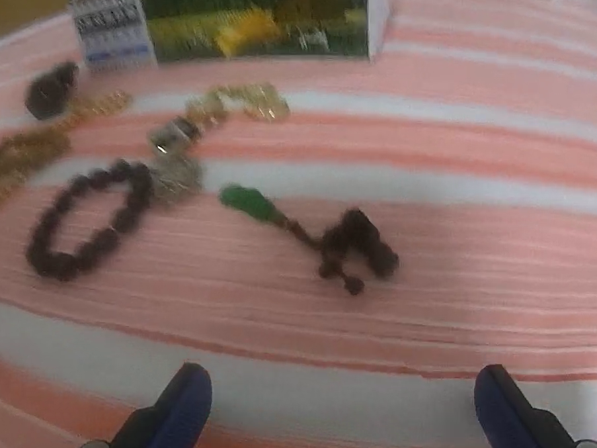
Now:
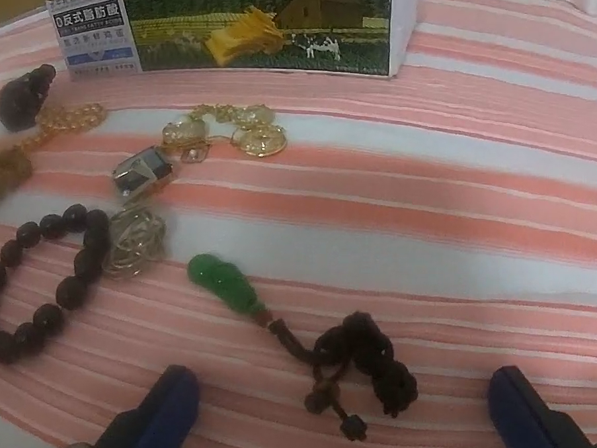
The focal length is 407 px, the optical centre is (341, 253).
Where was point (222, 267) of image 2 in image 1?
[247, 192]
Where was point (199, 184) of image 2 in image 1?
[221, 143]
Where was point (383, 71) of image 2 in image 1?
[364, 55]
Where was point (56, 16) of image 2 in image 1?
[76, 19]
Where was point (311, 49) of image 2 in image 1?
[303, 39]
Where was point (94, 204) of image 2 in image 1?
[135, 160]
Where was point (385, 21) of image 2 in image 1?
[364, 15]
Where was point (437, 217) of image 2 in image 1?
[411, 154]
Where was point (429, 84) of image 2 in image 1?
[403, 64]
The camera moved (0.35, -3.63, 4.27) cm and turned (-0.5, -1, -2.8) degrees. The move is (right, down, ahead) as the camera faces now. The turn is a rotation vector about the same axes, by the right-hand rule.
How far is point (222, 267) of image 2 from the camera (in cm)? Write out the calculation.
Same point in image 1: (247, 192)
Lens distortion: small
Without the rotation = (247, 192) rotated by (0.5, 1, 2.8) degrees = (257, 184)
Parallax in y = 184 - 267 = -83 px
Pixels from centre = 184 - 253 = -69 px
Depth = (focal length * move down - pixels from centre * move ahead) / parallax = (407 * (-3.63) - (-69) * 4.27) / (-83) = (-1477.41 - (-294.63)) / (-83) = -1182.78 / (-83) = 14.3 cm
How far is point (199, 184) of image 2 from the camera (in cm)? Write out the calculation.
Same point in image 1: (221, 143)
Lens distortion: too large to triangulate
Estimated depth: about 17.1 cm
